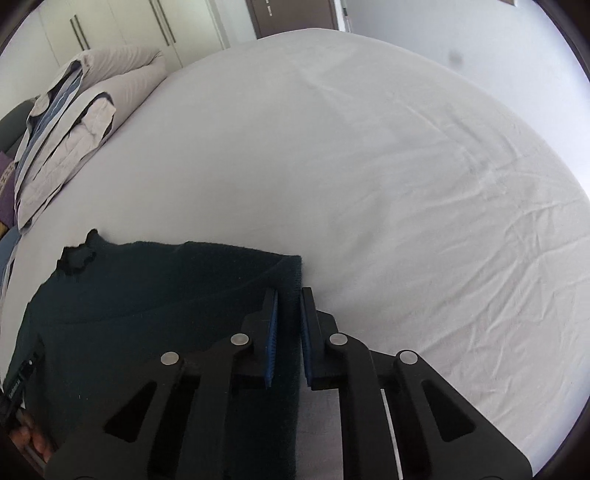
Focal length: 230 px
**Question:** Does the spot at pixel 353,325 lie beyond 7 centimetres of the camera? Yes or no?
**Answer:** yes

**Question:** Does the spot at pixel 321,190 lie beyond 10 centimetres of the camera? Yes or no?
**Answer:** yes

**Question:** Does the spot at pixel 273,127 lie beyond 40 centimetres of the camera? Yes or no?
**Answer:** no

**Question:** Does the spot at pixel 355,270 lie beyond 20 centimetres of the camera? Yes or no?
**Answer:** no

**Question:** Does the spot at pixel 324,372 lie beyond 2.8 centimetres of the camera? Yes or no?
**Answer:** yes

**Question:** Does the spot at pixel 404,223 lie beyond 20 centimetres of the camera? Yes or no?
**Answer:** no

